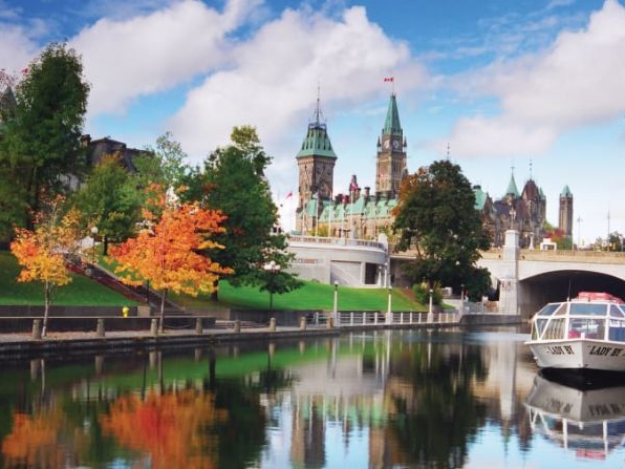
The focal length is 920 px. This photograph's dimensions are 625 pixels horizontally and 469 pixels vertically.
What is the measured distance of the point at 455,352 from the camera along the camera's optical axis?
47.4 meters

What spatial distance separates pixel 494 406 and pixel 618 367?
969 centimetres

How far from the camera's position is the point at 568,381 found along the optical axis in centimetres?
3281

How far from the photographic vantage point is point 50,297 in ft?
154

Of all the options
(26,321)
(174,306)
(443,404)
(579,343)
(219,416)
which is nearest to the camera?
(219,416)

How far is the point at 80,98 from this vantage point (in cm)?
5835

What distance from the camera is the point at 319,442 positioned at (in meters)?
17.7

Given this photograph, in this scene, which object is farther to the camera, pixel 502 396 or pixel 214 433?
pixel 502 396

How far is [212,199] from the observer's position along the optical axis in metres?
59.3

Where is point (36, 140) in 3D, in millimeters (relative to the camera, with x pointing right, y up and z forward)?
(-16902, 5773, 56281)

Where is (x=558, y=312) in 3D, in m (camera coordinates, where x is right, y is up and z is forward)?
(9.27, -2.93, 34.46)

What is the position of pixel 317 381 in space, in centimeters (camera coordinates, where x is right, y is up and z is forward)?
(15, -465, 2905)

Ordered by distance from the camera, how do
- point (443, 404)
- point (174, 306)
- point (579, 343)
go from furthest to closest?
point (174, 306)
point (579, 343)
point (443, 404)

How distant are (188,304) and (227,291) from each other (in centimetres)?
1324

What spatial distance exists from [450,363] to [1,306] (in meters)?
20.6

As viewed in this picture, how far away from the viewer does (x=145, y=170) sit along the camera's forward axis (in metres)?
75.4

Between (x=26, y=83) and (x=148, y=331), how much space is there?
21.4 metres

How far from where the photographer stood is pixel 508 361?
41.9 meters

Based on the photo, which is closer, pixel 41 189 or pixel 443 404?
pixel 443 404

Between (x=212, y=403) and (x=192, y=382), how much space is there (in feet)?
15.8

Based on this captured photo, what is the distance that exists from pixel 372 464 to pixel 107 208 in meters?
54.9

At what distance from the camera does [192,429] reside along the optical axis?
18.5 metres

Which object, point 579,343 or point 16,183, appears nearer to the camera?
point 579,343
